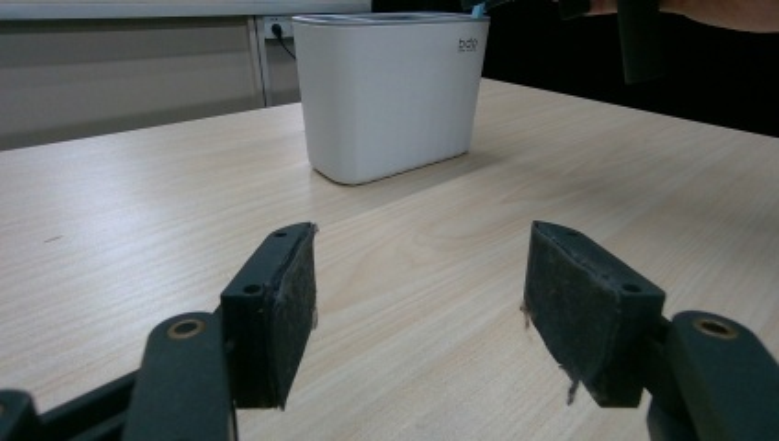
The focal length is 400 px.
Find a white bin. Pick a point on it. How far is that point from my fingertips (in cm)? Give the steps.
Where the fingertips would meet: pixel (423, 246), depth ≈ 11.4 cm
White bin: pixel (388, 65), depth ≈ 26.4 cm
Ahead = object depth − fingertip depth = 26.4 − 11.4 = 15.0 cm
Right of the fingertips ≈ -1.0 cm
Down from the fingertips ≈ -11.0 cm
Total distance = √(ahead² + right² + down²) = √(15.0² + (-1.0)² + (-11.0)²) = 18.6 cm
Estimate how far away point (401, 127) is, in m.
0.297
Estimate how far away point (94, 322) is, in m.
0.176
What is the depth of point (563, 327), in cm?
8.5
